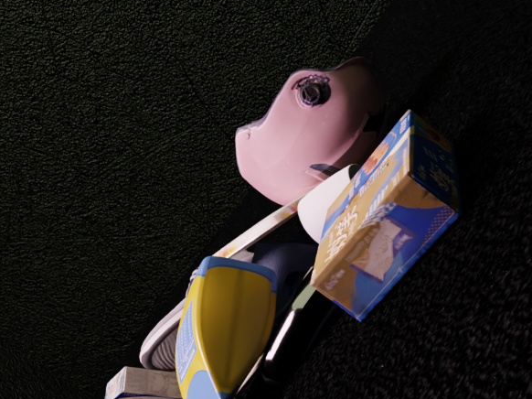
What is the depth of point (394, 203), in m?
0.847
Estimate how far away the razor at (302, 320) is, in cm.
95.5
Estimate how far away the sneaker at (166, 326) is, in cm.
128.1
